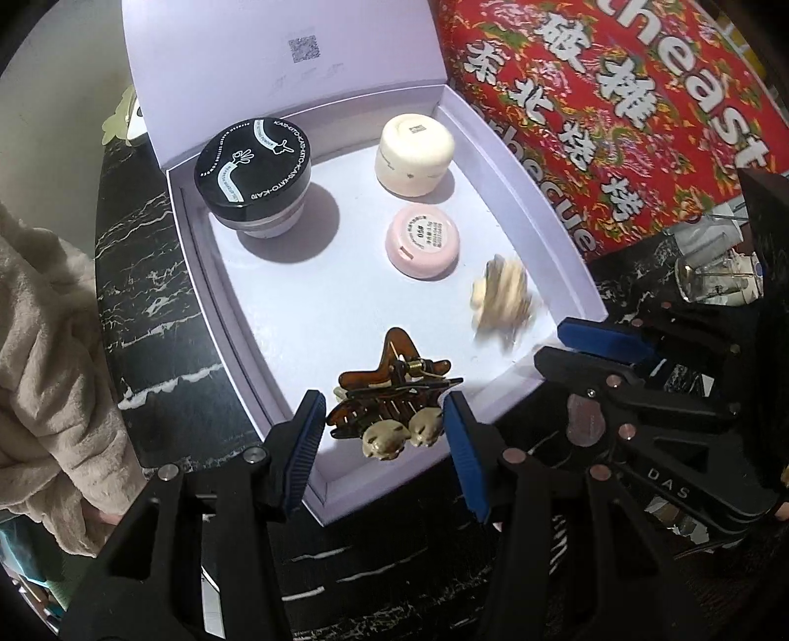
Scanning the image column by column from right to left, which do you reach first, the round pale-pink compact or the black-lidded jar?
the round pale-pink compact

Which way in the image would the round pale-pink compact need to slide to cover the black-lidded jar, left or right?
left

